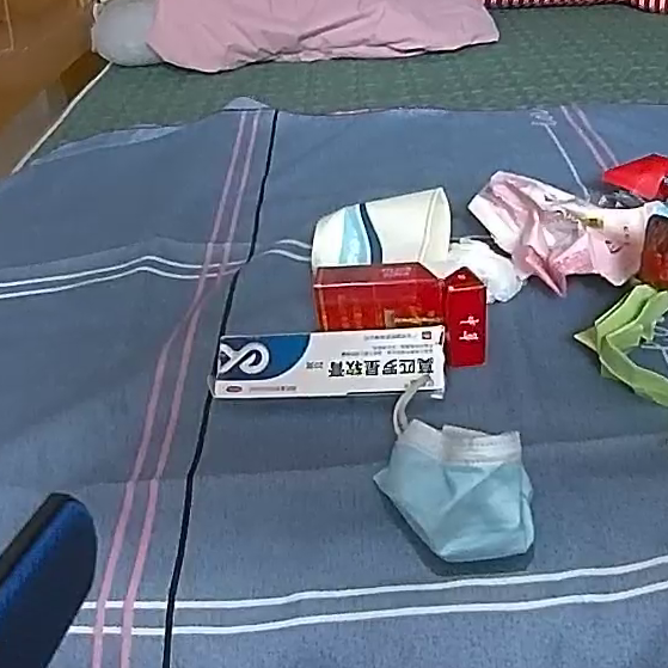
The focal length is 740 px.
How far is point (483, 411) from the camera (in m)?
0.42
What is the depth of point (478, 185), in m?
0.65
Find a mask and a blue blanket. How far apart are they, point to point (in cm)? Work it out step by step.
Mask: at (459, 488), depth ≈ 32.7 cm
Blue blanket: at (267, 633), depth ≈ 30.8 cm
Gap in the image plane ≈ 11.1 cm
Depth gap = 32.7 − 30.8 = 1.9 cm
Distance = √(gap in the image plane² + depth gap²) = √(11.1² + 1.9²) = 11.3 cm
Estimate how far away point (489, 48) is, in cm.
100.1
